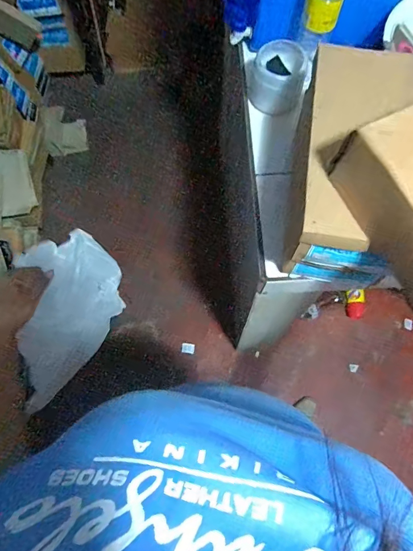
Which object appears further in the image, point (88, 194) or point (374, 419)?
point (88, 194)

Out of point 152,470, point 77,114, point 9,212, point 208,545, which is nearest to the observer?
point 208,545

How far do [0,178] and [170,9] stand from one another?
1.061 meters

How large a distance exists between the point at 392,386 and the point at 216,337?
0.670 metres

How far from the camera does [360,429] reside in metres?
1.339

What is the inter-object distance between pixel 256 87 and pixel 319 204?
36.3 cm

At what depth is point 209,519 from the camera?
189 mm

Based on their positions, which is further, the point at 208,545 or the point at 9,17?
the point at 9,17

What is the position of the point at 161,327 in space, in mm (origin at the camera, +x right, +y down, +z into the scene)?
(-184, 214, 1507)

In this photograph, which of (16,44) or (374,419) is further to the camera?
(16,44)

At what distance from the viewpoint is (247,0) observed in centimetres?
73.3

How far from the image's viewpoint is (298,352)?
1.398 meters

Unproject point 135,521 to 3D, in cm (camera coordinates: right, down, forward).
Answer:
(-3.6, 12.6, 18.2)

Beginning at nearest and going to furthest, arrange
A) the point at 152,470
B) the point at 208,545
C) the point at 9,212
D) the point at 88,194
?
the point at 208,545, the point at 152,470, the point at 9,212, the point at 88,194

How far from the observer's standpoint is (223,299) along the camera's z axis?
1.438 meters

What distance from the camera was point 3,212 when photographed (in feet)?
4.045

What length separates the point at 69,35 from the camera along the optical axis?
163.7 cm

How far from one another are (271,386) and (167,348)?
0.427 m

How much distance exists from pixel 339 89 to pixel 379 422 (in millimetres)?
1202

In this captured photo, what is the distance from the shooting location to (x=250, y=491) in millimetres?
201

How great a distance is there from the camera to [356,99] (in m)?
0.535

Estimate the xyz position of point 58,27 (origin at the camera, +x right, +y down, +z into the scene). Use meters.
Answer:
(-0.586, -0.983, 1.566)

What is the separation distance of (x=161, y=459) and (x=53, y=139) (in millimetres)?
1924
